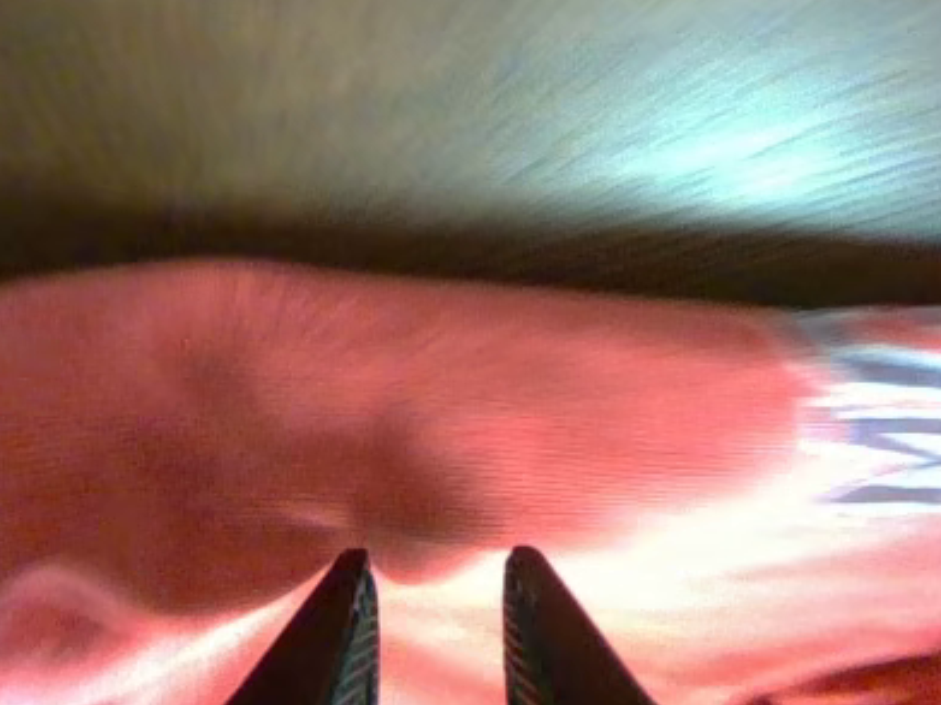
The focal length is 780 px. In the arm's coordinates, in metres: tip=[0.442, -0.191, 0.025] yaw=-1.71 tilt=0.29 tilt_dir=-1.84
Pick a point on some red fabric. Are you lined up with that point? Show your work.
Red fabric: at (30, 482)
Where the gripper would land: (394, 469)
Error right in the picture ~ -0.048 m
Error up in the picture ~ 0.008 m
Picture right, in the arm's axes = (cos(yaw), sin(yaw)) = (cos(-1.71), sin(-1.71)) = (-0.139, -0.990)
Picture up, in the arm's axes = (-sin(yaw), cos(yaw)) = (0.990, -0.139)
Move = error right * picture right + error up * picture up = -0.048 * (-0.139, -0.990) + 0.008 * (0.990, -0.139) = (0.015, 0.046) m
New position = tip + move = (0.442, -0.191) + (0.015, 0.046) = (0.457, -0.145) m
Length of the move = sqrt(0.015**2 + 0.046**2) = 0.048 m
Lined up (within 0.02 m)? 0.048 >= 0.02, so no
